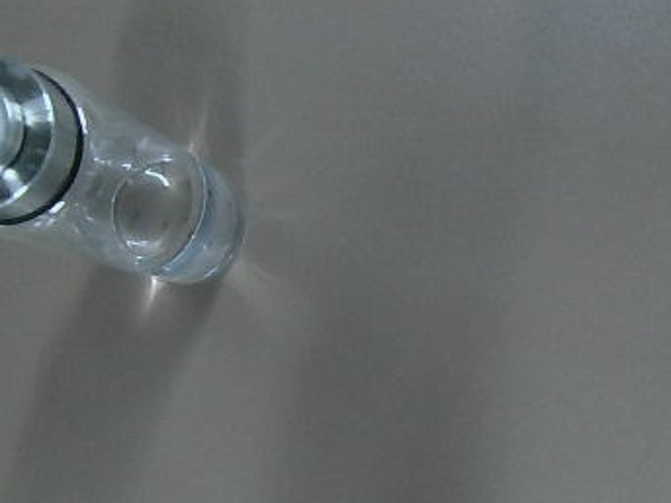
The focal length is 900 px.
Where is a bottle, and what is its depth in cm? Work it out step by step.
Pixel: (10, 145)
Opposite edges: (18, 237), (64, 75)
Size in the image = sqrt((64 - 18)^2 + (237 - 75)^2) = 168 px
True size: about 5.6 cm
Distance from the camera = focal length * true size / size in the image = 900 * 5.6 / 168 = 30.0 cm
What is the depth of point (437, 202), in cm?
43.5
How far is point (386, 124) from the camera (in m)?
0.44
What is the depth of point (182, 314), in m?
0.44
